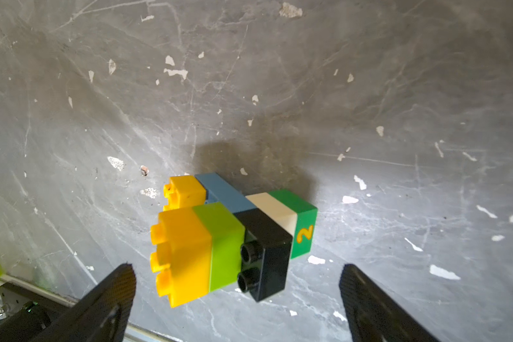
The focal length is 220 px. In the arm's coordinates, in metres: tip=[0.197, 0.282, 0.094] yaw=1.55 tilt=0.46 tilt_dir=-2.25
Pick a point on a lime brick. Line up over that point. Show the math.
Lime brick: at (226, 230)
Where the gripper would land: (246, 253)
Gap right in the picture ≈ -0.011 m
Gap up in the picture ≈ 0.009 m
Picture right, in the arm's axes = (cos(yaw), sin(yaw)) = (cos(1.55), sin(1.55)) = (0.021, 1.000)
Picture up, in the arm's axes = (-sin(yaw), cos(yaw)) = (-1.000, 0.021)
Move = gap right × picture right + gap up × picture up = -0.011 × (0.021, 1.000) + 0.009 × (-1.000, 0.021) = (-0.009, -0.011) m
Target = tip + move = (0.197, 0.282) + (-0.009, -0.011) = (0.188, 0.271) m
Length of the move = √((-0.009)² + (-0.011)²) = 0.014 m
Lined up before moving (within 0.02 m)? 0.014 < 0.02, so yes
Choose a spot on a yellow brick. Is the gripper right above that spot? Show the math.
Yellow brick: at (181, 237)
Where the gripper would land: (246, 253)
Gap right in the picture ≈ -0.027 m
Gap up in the picture ≈ 0.010 m
Picture right, in the arm's axes = (cos(yaw), sin(yaw)) = (cos(1.55), sin(1.55)) = (0.021, 1.000)
Picture up, in the arm's axes = (-sin(yaw), cos(yaw)) = (-1.000, 0.021)
Move = gap right × picture right + gap up × picture up = -0.027 × (0.021, 1.000) + 0.010 × (-1.000, 0.021) = (-0.011, -0.027) m
Target = tip + move = (0.197, 0.282) + (-0.011, -0.027) = (0.186, 0.255) m
Length of the move = √((-0.011)² + (-0.027)²) = 0.029 m
Lined up (within 0.02 m)? 0.029 ≥ 0.02, so no
